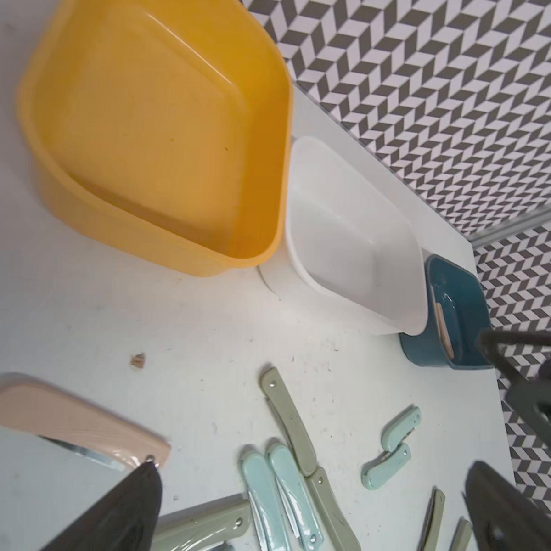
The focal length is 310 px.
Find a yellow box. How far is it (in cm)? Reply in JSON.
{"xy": [155, 90], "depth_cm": 28.0}
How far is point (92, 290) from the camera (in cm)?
21.5
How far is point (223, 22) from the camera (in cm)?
29.3
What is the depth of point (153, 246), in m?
0.21
